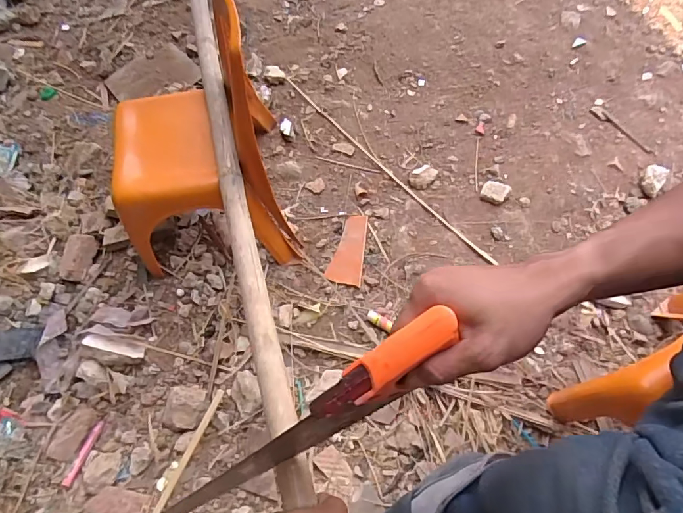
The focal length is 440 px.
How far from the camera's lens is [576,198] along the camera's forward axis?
2.835ft

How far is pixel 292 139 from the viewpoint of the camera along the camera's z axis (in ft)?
3.262

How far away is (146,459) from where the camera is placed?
70.9 cm

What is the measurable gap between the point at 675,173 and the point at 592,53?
0.378 m

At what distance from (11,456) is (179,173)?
502 mm

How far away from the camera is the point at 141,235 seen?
78.9cm

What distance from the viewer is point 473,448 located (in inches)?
26.43

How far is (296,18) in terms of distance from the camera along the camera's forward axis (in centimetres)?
118.0

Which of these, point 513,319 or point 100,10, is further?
point 100,10

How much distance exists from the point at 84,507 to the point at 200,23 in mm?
905

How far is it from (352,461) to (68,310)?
60.1 centimetres

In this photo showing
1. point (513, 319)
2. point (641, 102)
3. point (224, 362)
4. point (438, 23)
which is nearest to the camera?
point (513, 319)

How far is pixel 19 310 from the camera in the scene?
2.788 ft

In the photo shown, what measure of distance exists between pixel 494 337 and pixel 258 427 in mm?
516

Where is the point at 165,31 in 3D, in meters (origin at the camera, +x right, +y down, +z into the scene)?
(-0.472, -0.605, 1.202)

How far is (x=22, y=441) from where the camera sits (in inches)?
27.86

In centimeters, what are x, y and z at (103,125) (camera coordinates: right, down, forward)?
(-55.9, -30.8, 105.2)

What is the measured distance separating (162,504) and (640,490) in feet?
2.192

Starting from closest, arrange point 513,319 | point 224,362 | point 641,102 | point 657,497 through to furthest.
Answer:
point 657,497 < point 513,319 < point 224,362 < point 641,102

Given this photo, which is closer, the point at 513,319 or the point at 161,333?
the point at 513,319

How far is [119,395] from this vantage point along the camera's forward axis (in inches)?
30.09

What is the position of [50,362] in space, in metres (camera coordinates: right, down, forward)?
(-0.524, 0.190, 0.810)

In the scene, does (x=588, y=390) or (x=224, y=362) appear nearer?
(x=588, y=390)
